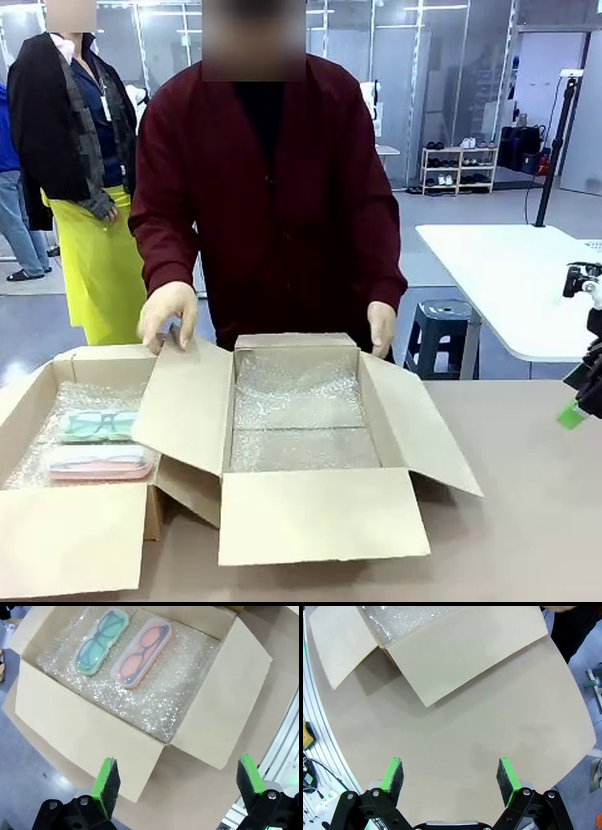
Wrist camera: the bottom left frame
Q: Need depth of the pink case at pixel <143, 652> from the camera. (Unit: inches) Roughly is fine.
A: approx. 18 inches
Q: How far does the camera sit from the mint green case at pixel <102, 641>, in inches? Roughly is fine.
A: approx. 16 inches
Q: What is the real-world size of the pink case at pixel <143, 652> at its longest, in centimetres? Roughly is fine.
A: approx. 17 centimetres
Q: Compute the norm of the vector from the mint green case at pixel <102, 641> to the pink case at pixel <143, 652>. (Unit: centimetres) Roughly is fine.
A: approx. 9 centimetres
